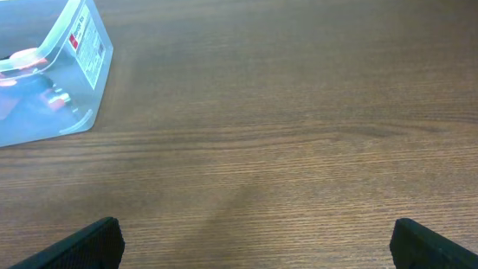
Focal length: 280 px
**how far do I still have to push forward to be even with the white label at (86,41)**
23.8 cm

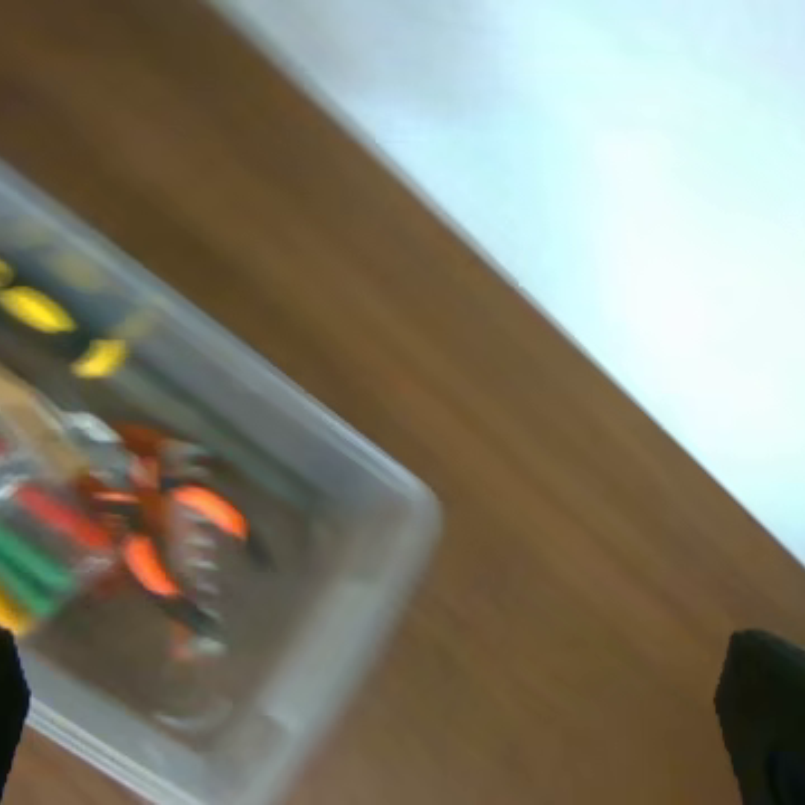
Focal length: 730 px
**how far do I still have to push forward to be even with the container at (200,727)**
21.4 cm

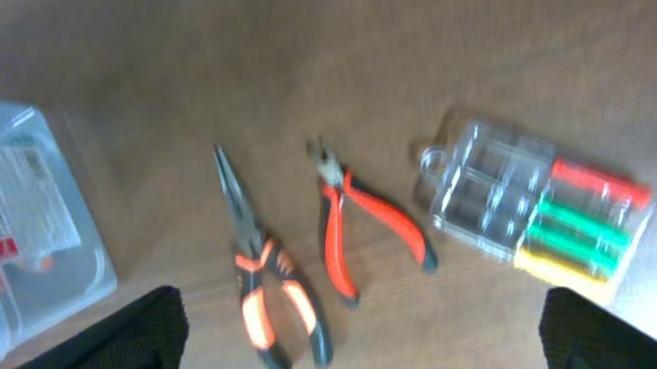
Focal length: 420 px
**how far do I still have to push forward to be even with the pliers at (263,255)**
15.9 cm

